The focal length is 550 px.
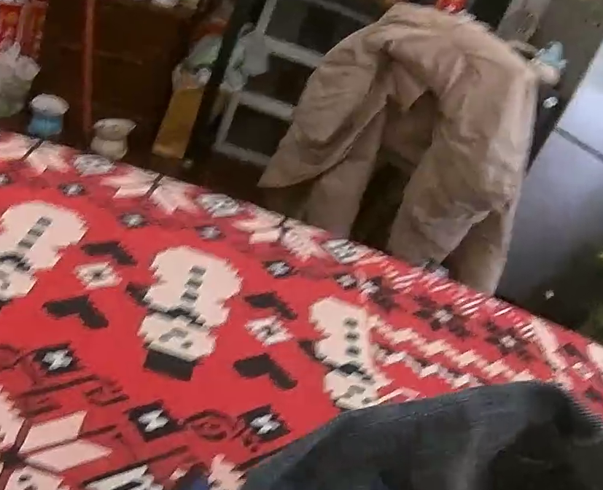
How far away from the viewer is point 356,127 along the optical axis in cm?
114.6

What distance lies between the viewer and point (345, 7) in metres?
1.662

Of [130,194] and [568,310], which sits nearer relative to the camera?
[130,194]

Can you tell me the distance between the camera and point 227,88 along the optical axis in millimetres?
1609

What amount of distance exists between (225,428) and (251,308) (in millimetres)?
123

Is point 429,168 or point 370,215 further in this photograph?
point 370,215

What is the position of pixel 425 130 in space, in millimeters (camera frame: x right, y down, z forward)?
(262, -251, 1132)

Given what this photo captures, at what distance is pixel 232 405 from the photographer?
1.031ft

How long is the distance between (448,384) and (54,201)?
1.182 feet

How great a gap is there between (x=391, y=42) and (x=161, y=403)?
932mm

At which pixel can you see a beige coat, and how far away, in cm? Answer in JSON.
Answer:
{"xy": [426, 119], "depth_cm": 111.9}

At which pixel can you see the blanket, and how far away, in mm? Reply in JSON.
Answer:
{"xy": [3, 324], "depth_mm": 293}

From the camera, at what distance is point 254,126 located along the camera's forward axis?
1922 millimetres

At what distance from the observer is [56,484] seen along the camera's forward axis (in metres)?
0.223

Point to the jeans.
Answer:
(440, 440)

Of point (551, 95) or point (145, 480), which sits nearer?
point (145, 480)

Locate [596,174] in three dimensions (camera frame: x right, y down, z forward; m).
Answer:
(0.924, -0.263, 1.542)

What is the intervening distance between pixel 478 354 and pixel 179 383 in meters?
0.294

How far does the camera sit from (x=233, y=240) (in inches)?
18.83

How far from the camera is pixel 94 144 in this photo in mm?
1620
